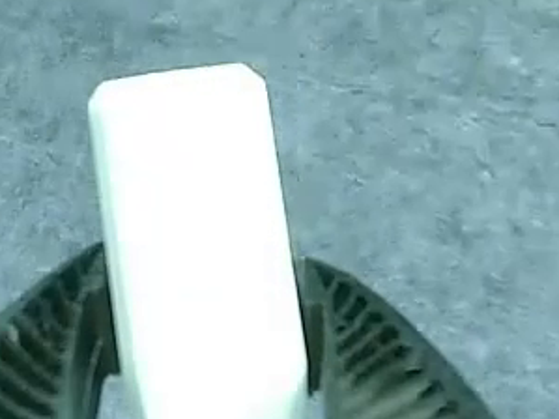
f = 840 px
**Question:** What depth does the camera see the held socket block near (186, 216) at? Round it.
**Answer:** 0.11 m

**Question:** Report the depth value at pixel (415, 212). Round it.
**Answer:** 0.28 m

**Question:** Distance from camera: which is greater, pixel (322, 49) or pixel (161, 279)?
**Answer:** pixel (322, 49)

